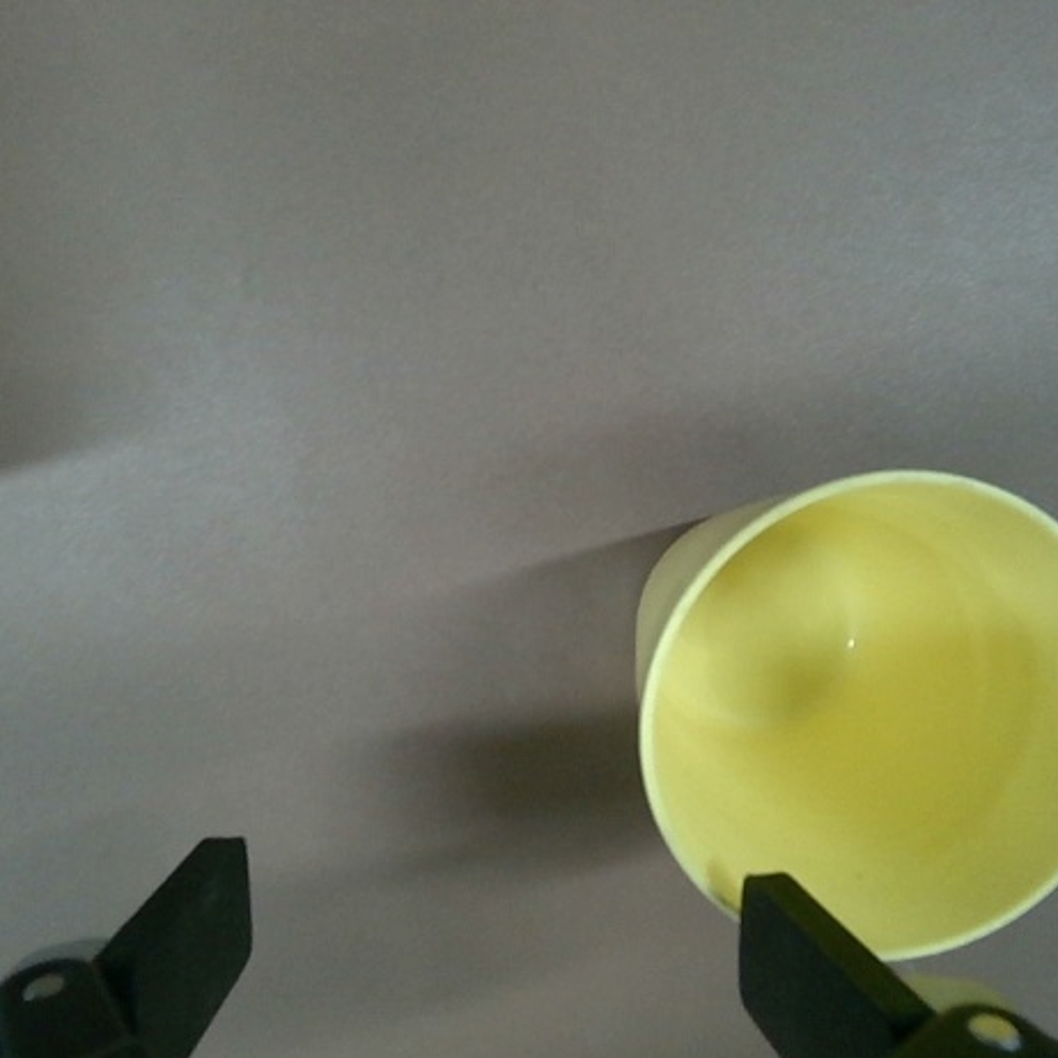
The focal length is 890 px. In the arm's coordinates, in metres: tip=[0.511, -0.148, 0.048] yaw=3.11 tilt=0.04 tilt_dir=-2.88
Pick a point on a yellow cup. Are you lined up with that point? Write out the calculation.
Yellow cup: at (889, 659)
Where the gripper would land: (508, 799)
Gap right in the image ≈ 0.086 m
Gap up in the image ≈ 0.036 m
Image right, in the arm's axes = (cos(yaw), sin(yaw)) = (cos(3.11), sin(3.11)) = (-1.000, 0.032)
Image up, in the arm's axes = (-sin(yaw), cos(yaw)) = (-0.032, -1.000)
Move = gap right × image right + gap up × image up = 0.086 × (-1.000, 0.032) + 0.036 × (-0.032, -1.000) = (-0.087, -0.033) m
Goal = tip + move = (0.511, -0.148) + (-0.087, -0.033) = (0.424, -0.181) m
Distance to move = √((-0.087)² + (-0.033)²) = 0.093 m
Lined up (within 0.02 m)? 0.093 ≥ 0.02, so no
